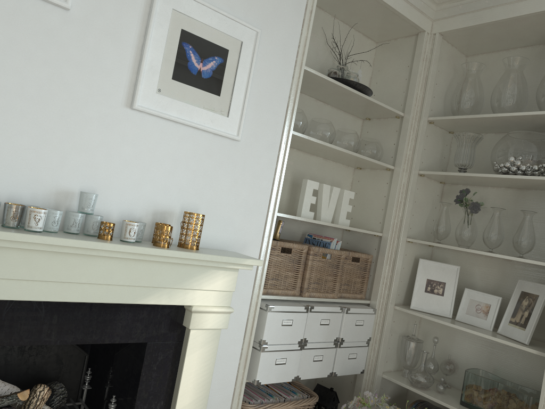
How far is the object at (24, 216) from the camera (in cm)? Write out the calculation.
Endpoints: (34, 206), (20, 228)
Real span ≈ 8.3 cm
Span in pixels = √((34 - 20)² + (228 - 206)²) = 26 px
Focal length ≈ 470 px
Distance from the camera = focal length × real span / span in pixels = 470 × 8.3 / 26 = 150.0 cm
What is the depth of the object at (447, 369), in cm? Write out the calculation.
Endpoints: (450, 354), (447, 387)
Real span ≈ 19.9 cm
Span in pixels = √((450 - 447)² + (387 - 354)²) = 33 px
Distance from the camera = focal length × real span / span in pixels = 470 × 19.9 / 33 = 283.4 cm
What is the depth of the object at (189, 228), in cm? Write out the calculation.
Endpoints: (194, 212), (187, 248)
Real span ≈ 14.3 cm
Span in pixels = √((194 - 187)² + (248 - 212)²) = 37 px
Distance from the camera = focal length × real span / span in pixels = 470 × 14.3 / 37 = 181.6 cm
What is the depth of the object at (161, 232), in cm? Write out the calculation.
Endpoints: (162, 222), (160, 243)
Real span ≈ 8.0 cm
Span in pixels = √((162 - 160)² + (243 - 222)²) = 21 px
Distance from the camera = focal length × real span / span in pixels = 470 × 8.0 / 21 = 179.0 cm
